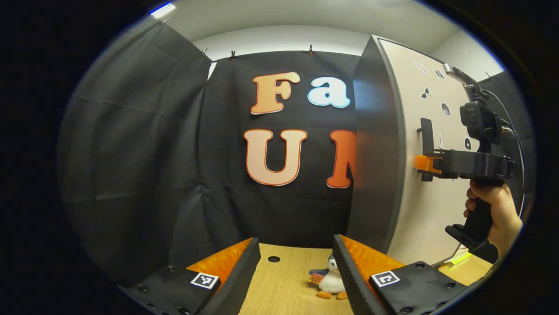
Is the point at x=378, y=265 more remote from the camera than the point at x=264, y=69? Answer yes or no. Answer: No.
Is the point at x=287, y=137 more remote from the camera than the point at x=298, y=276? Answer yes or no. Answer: Yes.
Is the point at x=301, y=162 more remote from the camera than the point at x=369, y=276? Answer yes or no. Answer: Yes.
